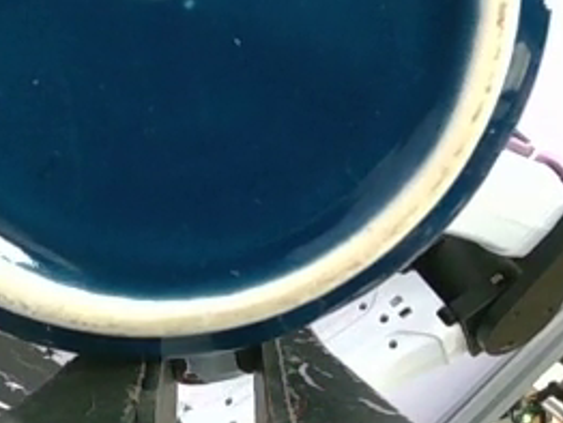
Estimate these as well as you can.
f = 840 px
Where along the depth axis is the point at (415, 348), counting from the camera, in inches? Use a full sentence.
The depth of the point at (415, 348) is 20.9 in.
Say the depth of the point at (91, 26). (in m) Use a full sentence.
The point at (91, 26) is at a depth of 0.090 m.
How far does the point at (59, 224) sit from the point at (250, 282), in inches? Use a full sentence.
distance from the point at (250, 282) to the point at (59, 224) is roughly 0.9 in
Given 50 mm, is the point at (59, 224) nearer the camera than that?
Nope.
